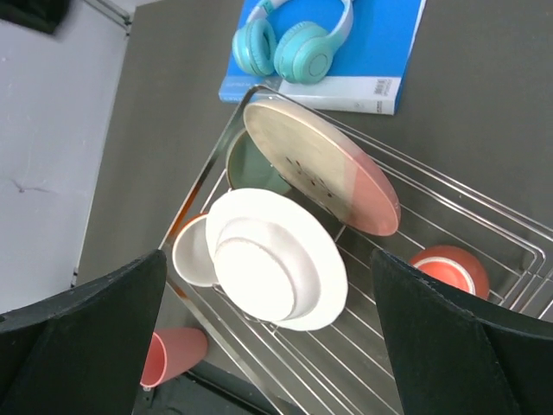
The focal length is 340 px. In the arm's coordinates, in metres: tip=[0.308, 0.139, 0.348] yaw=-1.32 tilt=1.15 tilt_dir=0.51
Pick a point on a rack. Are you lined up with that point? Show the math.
Rack: pixel (333, 369)
Where the gripper would land if lowered straight down: (398, 274)
Offset right in the picture ≈ -0.095 m
Offset up in the picture ≈ -0.128 m
Picture right, in the arm's axes = (cos(yaw), sin(yaw)) = (cos(-1.32), sin(-1.32)) = (0.248, -0.969)
Picture up, in the arm's axes = (-sin(yaw), cos(yaw)) = (0.969, 0.248)
Move = offset right × picture right + offset up × picture up = -0.095 × (0.248, -0.969) + (-0.128) × (0.969, 0.248) = (-0.148, 0.060) m
Goal = tip + move = (0.308, 0.139) + (-0.148, 0.060) = (0.160, 0.199) m
Length of the move = √((-0.148)² + 0.060²) = 0.160 m
Lined up (within 0.02 m)? 0.160 ≥ 0.02, so no
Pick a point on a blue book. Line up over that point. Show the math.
Blue book: pixel (361, 82)
Where the gripper would land if lowered straight down: (398, 274)
Offset right in the picture ≈ -0.028 m
Offset up in the picture ≈ 0.270 m
Picture right, in the arm's axes = (cos(yaw), sin(yaw)) = (cos(-1.32), sin(-1.32)) = (0.248, -0.969)
Picture up, in the arm's axes = (-sin(yaw), cos(yaw)) = (0.969, 0.248)
Move = offset right × picture right + offset up × picture up = -0.028 × (0.248, -0.969) + 0.270 × (0.969, 0.248) = (0.255, 0.094) m
Goal = tip + move = (0.308, 0.139) + (0.255, 0.094) = (0.563, 0.233) m
Length of the move = √(0.255² + 0.094²) = 0.272 m
Lined up to begin with (within 0.02 m)? 0.272 ≥ 0.02, so no
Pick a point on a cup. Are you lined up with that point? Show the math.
Cup: pixel (177, 349)
Where the gripper would land if lowered straight down: (398, 274)
Offset right in the picture ≈ -0.312 m
Offset up in the picture ≈ -0.110 m
Picture right, in the arm's axes = (cos(yaw), sin(yaw)) = (cos(-1.32), sin(-1.32)) = (0.248, -0.969)
Picture up, in the arm's axes = (-sin(yaw), cos(yaw)) = (0.969, 0.248)
Move = offset right × picture right + offset up × picture up = -0.312 × (0.248, -0.969) + (-0.110) × (0.969, 0.248) = (-0.184, 0.275) m
Goal = tip + move = (0.308, 0.139) + (-0.184, 0.275) = (0.124, 0.414) m
Length of the move = √((-0.184)² + 0.275²) = 0.331 m
Lined up (within 0.02 m)? 0.331 ≥ 0.02, so no
